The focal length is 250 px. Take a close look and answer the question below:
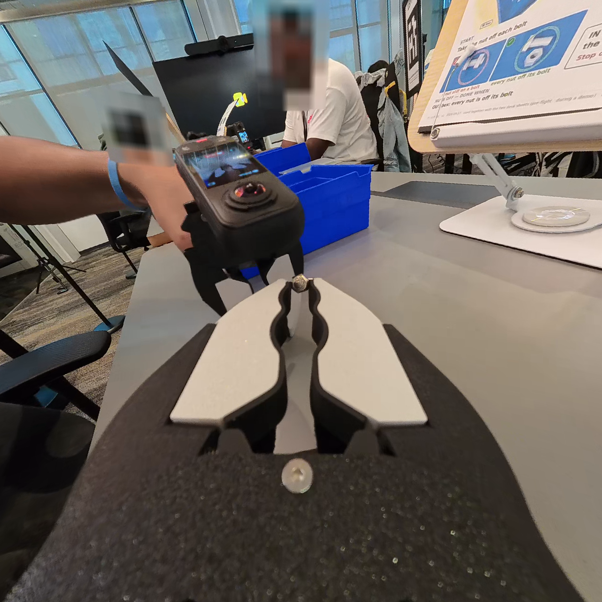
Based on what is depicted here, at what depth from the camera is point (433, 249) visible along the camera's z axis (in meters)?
0.35

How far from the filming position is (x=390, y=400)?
2.67 inches

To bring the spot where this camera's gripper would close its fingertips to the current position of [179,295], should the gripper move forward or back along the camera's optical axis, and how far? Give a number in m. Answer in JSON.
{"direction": "forward", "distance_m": 0.277}

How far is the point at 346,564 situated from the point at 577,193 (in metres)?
0.57

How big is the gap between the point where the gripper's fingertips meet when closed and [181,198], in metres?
0.15

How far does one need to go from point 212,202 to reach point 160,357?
24.2cm

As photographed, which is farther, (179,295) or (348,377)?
(179,295)

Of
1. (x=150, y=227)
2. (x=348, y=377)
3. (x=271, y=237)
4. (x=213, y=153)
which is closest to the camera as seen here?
(x=348, y=377)

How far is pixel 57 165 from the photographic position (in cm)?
24.4

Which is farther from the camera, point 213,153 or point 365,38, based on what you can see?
point 365,38

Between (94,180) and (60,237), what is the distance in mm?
5147

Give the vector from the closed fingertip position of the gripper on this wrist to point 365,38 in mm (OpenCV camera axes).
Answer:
(1173, -4788, 4476)

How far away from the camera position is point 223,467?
0.05 metres

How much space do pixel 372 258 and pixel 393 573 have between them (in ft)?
1.18

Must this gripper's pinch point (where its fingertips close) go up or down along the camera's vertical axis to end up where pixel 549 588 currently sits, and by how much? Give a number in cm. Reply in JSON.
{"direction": "down", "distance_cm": 5.5}

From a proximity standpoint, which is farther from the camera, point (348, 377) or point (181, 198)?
point (181, 198)

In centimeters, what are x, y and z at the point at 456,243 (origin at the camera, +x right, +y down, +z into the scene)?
(21.5, -7.9, 34.9)

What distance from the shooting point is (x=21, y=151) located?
0.819 feet

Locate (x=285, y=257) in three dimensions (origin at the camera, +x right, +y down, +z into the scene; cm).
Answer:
(-1.4, -3.9, 22.5)

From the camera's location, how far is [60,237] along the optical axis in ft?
12.80

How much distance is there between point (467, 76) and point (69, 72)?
5.40 m

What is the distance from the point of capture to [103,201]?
0.26 metres

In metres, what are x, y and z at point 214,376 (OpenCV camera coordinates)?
(-0.025, 0.022, 0.074)

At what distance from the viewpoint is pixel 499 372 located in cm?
18.6

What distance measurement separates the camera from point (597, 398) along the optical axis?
15.7cm

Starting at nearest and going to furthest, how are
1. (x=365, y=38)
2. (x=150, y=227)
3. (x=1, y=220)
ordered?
(x=1, y=220) → (x=150, y=227) → (x=365, y=38)

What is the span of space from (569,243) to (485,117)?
0.17m
